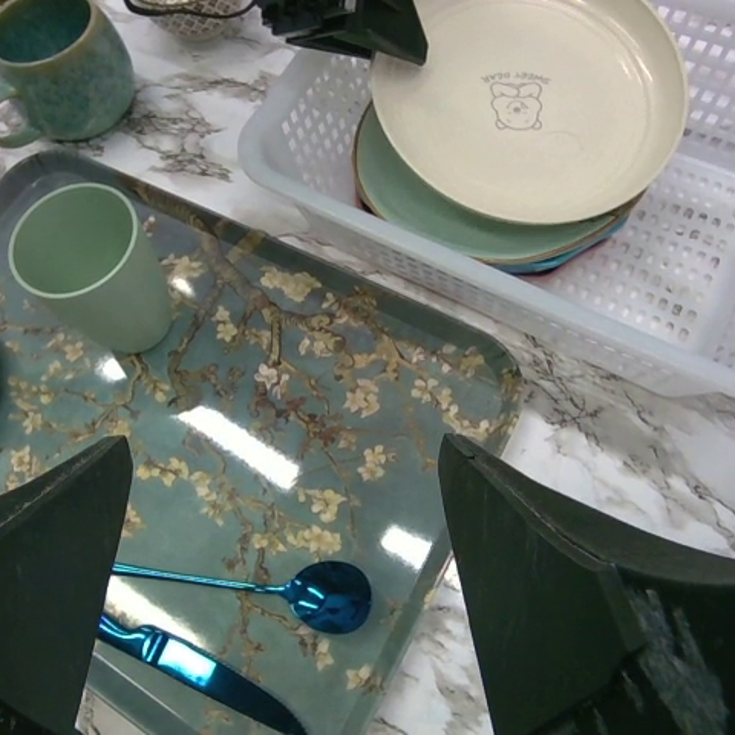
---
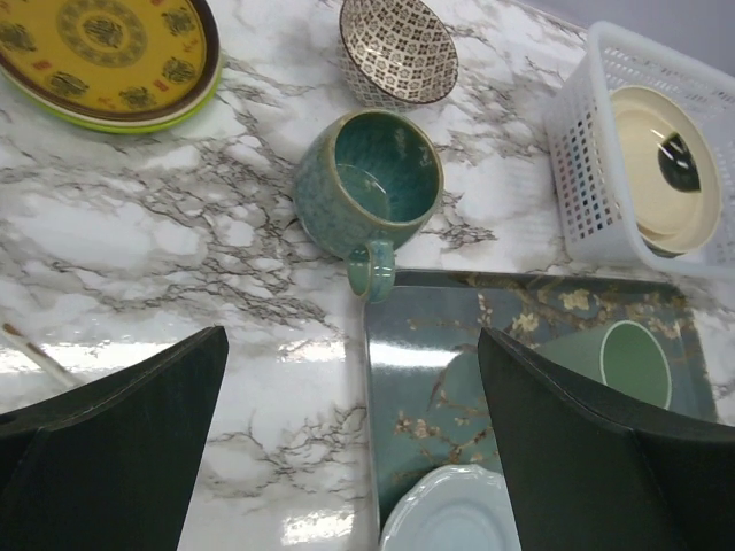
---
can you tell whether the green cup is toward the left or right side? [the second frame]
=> right
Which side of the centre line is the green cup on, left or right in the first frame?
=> left
